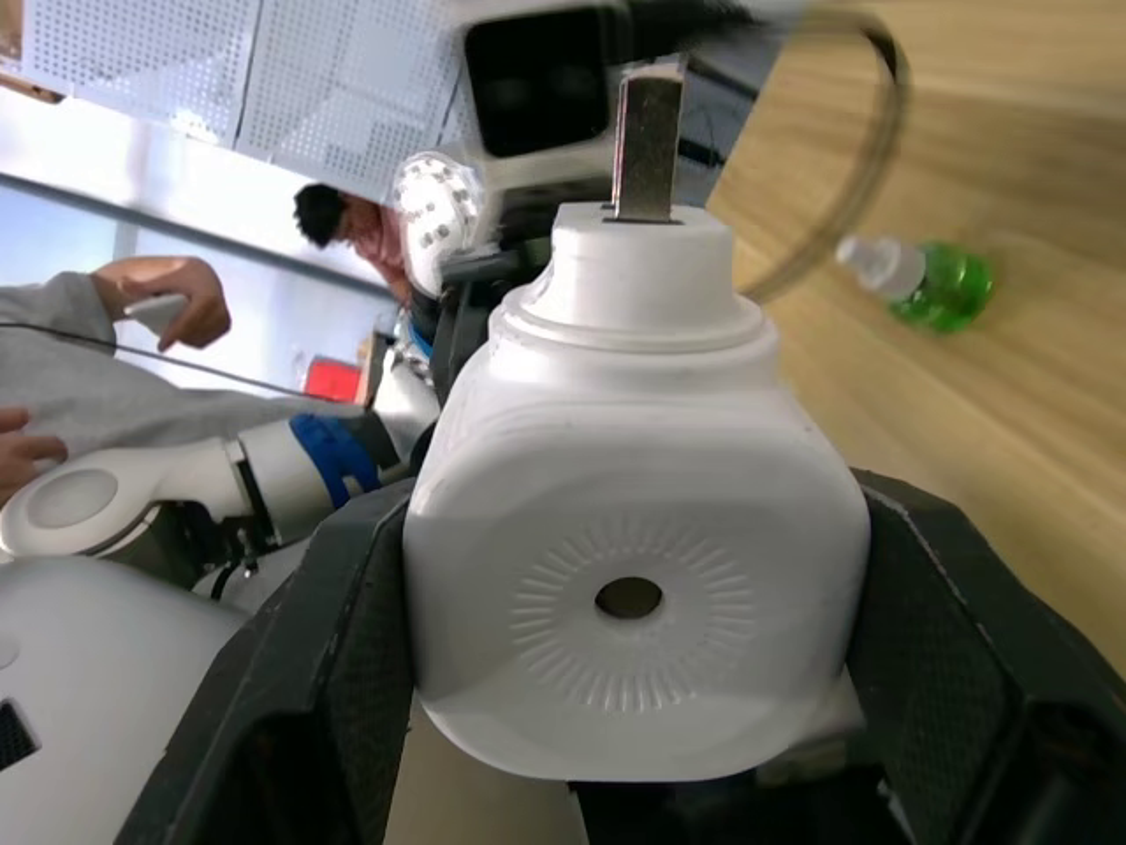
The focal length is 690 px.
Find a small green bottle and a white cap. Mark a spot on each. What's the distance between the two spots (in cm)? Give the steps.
Small green bottle: at (936, 286), depth ≈ 34.3 cm
White cap: at (889, 264), depth ≈ 33.8 cm
Gap in the image plane ≈ 2.8 cm
Depth gap = 34.3 - 33.8 = 0.5 cm
Straight-line distance = √(gap in the image plane² + depth gap²) = √(2.8² + 0.5²) = 2.8 cm
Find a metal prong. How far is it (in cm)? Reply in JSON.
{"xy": [646, 110], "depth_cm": 8.0}
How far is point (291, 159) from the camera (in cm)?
145.5
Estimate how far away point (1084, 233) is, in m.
0.307
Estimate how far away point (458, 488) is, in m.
0.075
